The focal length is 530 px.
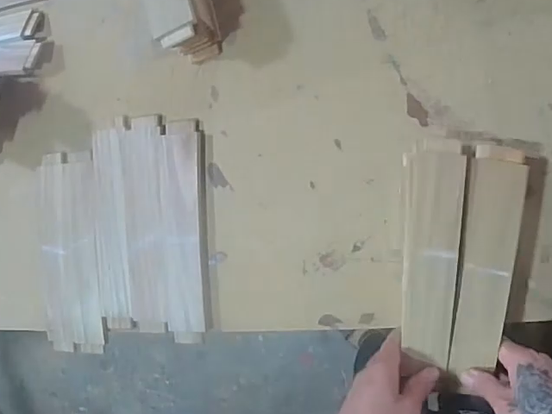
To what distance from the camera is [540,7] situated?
0.487 metres

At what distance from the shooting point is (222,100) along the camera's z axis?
1.891 ft

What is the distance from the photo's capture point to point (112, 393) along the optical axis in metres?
1.595

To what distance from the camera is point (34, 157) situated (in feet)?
2.088

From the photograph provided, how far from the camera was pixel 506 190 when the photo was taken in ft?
1.516

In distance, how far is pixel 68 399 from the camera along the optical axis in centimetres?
163.9

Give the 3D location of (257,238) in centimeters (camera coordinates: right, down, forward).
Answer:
(-2.0, 3.3, 56.9)

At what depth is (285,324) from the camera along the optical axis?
21.99 inches

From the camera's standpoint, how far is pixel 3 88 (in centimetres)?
65.3

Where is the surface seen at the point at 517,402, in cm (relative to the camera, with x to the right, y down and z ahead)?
(20.1, 16.5, 39.3)

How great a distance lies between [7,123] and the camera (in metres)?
0.652
